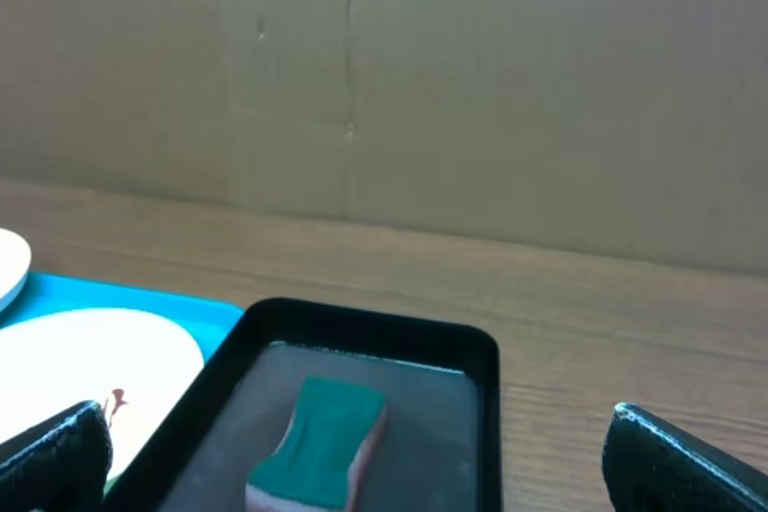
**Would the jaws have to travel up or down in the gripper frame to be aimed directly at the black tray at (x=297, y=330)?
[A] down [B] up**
[A] down

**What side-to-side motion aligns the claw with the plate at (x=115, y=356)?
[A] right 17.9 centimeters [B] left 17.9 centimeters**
[B] left 17.9 centimeters

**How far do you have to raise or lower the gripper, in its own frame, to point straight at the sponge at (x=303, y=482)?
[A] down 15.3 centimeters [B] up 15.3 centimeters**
[A] down 15.3 centimeters

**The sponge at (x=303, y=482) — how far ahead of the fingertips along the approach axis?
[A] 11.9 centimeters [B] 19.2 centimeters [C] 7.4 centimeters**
[A] 11.9 centimeters

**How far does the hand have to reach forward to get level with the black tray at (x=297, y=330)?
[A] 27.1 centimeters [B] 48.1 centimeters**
[A] 27.1 centimeters

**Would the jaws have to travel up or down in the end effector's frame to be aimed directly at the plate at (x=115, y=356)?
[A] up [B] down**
[B] down

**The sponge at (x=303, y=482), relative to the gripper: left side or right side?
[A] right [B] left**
[B] left

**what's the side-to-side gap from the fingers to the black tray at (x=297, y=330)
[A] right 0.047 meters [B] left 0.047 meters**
[B] left 0.047 meters

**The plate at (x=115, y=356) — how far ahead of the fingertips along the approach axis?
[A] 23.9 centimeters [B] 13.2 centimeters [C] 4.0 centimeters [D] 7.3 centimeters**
[A] 23.9 centimeters

